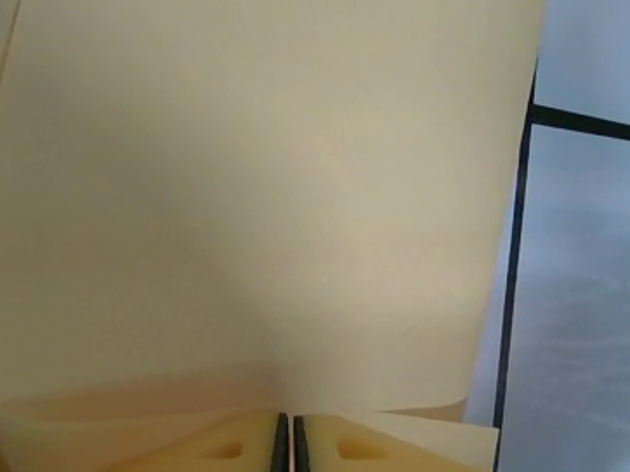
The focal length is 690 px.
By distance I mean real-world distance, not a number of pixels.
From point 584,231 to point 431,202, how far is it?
0.062 m

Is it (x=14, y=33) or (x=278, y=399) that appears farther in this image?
(x=278, y=399)

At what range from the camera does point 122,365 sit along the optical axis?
3.17 inches

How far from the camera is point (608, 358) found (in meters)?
0.184

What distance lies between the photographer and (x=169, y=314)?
8.4 centimetres

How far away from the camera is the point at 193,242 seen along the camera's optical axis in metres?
0.085

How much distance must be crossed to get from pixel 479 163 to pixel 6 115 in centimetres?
8.7

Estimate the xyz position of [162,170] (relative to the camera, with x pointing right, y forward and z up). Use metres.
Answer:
(-0.018, 0.081, 0.008)

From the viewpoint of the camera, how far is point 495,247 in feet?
0.446

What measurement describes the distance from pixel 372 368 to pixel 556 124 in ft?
0.232

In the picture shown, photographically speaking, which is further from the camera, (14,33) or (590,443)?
(590,443)

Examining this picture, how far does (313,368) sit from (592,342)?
0.100 meters

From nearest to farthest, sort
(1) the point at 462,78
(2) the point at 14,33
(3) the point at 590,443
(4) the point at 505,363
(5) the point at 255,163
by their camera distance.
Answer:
(2) the point at 14,33
(5) the point at 255,163
(1) the point at 462,78
(4) the point at 505,363
(3) the point at 590,443

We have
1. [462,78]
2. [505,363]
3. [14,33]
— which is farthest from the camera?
[505,363]

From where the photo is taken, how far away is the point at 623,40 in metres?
0.167

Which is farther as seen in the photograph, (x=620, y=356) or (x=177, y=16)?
(x=620, y=356)

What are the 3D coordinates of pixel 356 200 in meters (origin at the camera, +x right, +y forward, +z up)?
(0.006, 0.106, 0.006)

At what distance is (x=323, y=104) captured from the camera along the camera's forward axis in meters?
0.098

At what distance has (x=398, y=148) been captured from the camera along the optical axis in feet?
0.364

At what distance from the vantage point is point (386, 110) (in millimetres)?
108

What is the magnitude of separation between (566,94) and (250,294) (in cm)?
9.3

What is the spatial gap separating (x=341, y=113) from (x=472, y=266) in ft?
0.152

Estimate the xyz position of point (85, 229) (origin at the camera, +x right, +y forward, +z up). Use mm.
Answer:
(-25, 75, 1)
